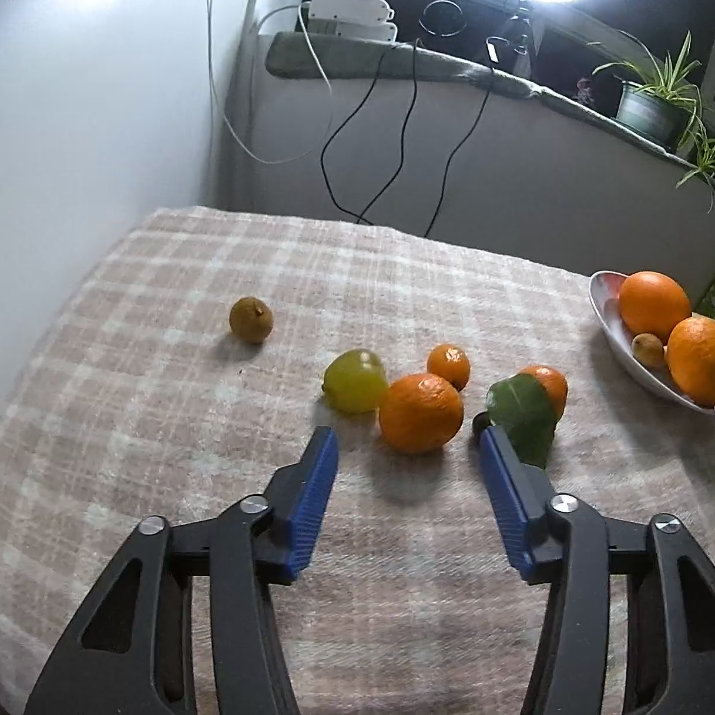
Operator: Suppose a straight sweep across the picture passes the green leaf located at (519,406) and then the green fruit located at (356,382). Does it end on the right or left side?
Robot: Left.
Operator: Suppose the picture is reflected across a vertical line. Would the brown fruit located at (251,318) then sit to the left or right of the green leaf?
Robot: Right.
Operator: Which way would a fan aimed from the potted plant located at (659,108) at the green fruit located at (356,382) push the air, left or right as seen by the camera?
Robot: Left.
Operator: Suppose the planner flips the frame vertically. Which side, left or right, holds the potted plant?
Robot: Right.
